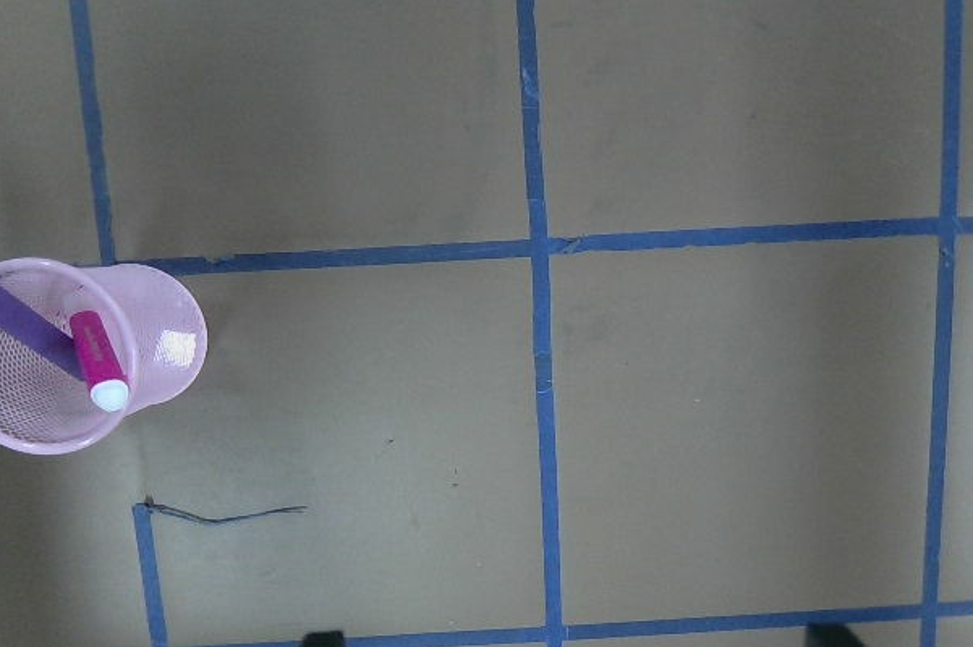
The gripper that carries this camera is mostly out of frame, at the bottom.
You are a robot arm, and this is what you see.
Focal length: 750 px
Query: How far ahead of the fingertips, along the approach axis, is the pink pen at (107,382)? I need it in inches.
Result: 6.7
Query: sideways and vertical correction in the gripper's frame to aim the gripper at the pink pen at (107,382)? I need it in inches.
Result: 7.5 to the left and 1.4 up
